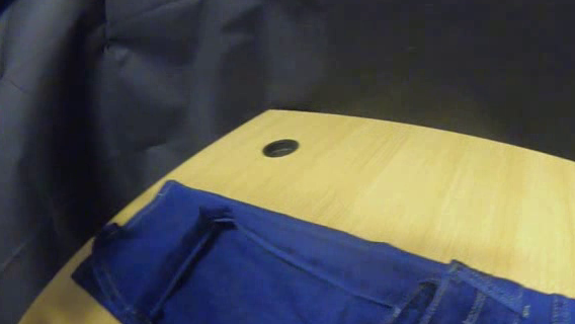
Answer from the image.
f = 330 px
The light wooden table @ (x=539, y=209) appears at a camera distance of 11.0in.
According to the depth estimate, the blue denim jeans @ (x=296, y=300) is 8.6in from the camera.
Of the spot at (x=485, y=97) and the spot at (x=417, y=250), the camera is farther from the spot at (x=485, y=97).
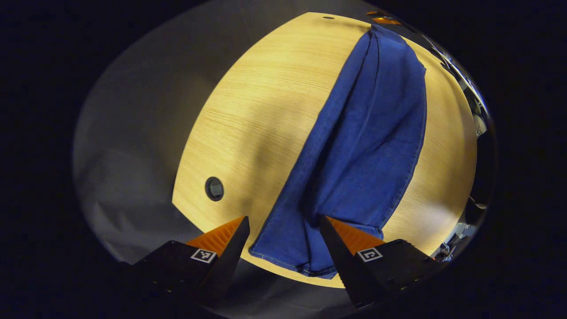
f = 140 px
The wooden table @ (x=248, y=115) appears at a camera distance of 9.3in.
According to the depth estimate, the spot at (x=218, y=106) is 10.3in from the camera.
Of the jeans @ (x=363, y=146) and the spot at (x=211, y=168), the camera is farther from the spot at (x=211, y=168).
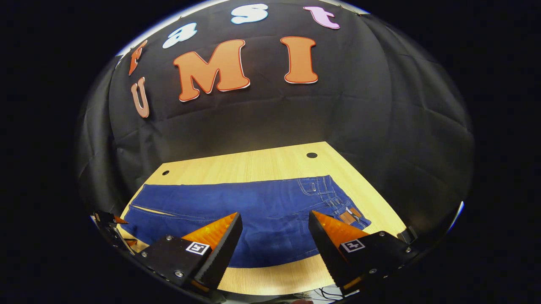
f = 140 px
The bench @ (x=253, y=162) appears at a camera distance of 24.8in.
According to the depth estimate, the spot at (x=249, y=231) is 11.0in from the camera.
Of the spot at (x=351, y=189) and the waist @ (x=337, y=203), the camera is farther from the spot at (x=351, y=189).
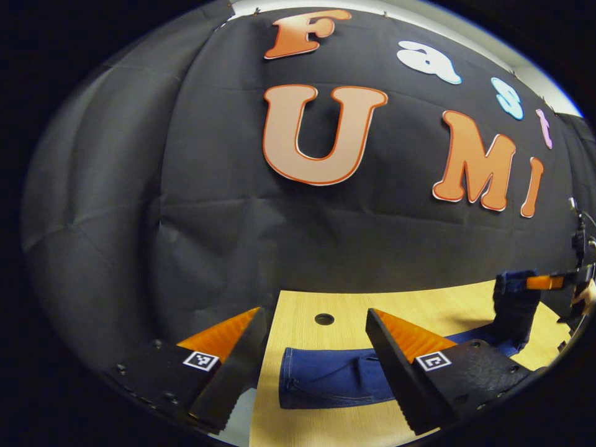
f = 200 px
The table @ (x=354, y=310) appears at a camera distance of 21.6in.
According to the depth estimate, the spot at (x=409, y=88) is 13.9in from the camera.
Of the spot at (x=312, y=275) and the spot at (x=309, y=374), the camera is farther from the spot at (x=312, y=275).
